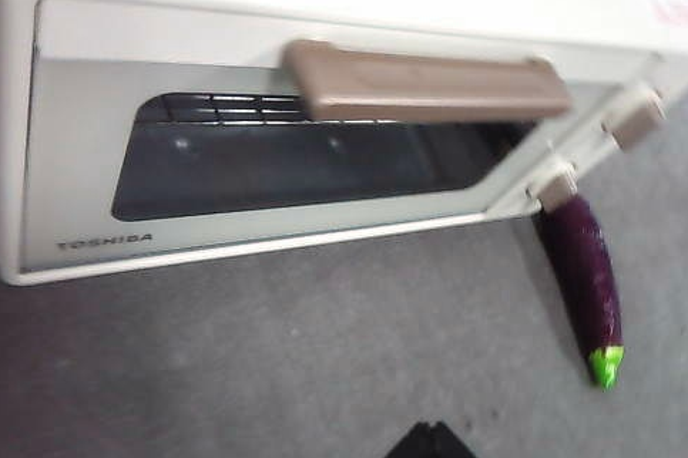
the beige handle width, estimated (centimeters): 2.5
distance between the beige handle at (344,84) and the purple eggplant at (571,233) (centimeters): 32.8
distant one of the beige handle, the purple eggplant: purple eggplant
